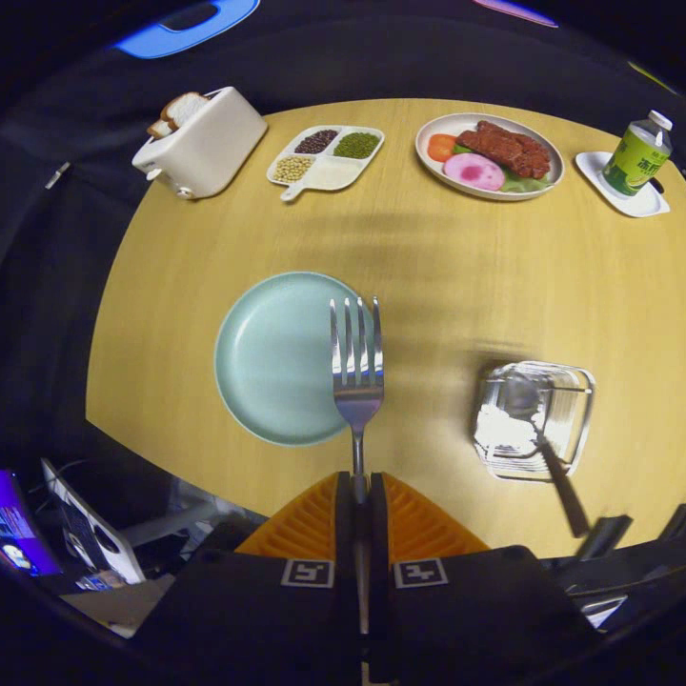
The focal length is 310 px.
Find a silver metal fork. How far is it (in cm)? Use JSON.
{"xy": [358, 377], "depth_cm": 15.9}
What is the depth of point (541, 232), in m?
0.303
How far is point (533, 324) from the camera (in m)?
0.298
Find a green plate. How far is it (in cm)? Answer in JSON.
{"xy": [273, 339], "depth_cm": 35.6}
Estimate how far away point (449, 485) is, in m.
0.301
